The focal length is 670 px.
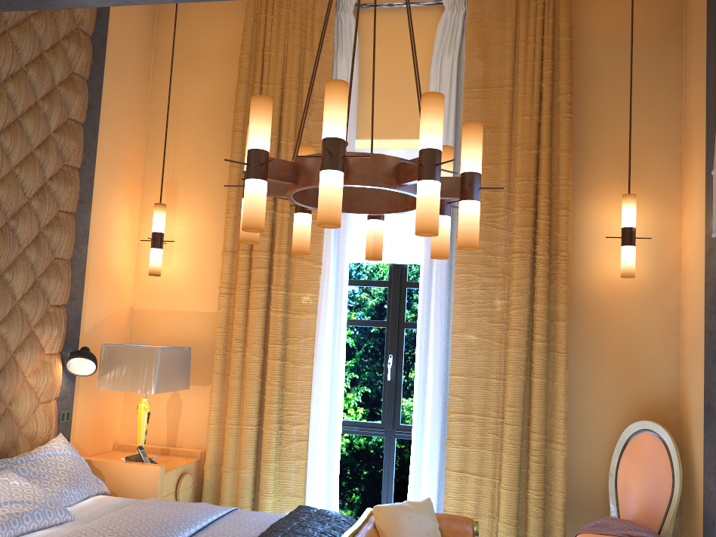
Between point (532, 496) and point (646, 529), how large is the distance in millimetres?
678

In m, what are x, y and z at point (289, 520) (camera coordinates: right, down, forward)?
(-0.35, 1.30, 3.43)

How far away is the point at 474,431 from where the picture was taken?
14.4ft

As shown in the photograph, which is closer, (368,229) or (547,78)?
(368,229)

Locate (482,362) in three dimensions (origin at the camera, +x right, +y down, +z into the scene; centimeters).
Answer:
(82, 62, 442)

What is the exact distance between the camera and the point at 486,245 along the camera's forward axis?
4493 mm

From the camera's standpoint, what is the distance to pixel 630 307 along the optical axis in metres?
4.42

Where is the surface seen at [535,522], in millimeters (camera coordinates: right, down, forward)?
(1111, 1586, 4170)

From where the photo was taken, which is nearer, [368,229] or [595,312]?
[368,229]

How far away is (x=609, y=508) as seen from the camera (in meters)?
4.30

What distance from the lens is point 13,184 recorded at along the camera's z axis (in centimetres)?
368

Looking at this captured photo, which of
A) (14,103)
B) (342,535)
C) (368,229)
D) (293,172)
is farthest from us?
(14,103)

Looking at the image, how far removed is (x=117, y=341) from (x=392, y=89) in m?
2.74

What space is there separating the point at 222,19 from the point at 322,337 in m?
2.62

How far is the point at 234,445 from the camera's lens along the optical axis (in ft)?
15.1

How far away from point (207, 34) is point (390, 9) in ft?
4.73

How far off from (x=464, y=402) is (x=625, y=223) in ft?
5.06

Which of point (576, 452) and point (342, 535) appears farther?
point (576, 452)

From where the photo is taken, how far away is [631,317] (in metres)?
4.41

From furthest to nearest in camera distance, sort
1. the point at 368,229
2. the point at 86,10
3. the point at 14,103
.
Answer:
1. the point at 86,10
2. the point at 14,103
3. the point at 368,229

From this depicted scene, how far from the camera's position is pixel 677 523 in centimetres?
422

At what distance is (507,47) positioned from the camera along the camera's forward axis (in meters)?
4.59

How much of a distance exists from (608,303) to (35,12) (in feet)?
13.0
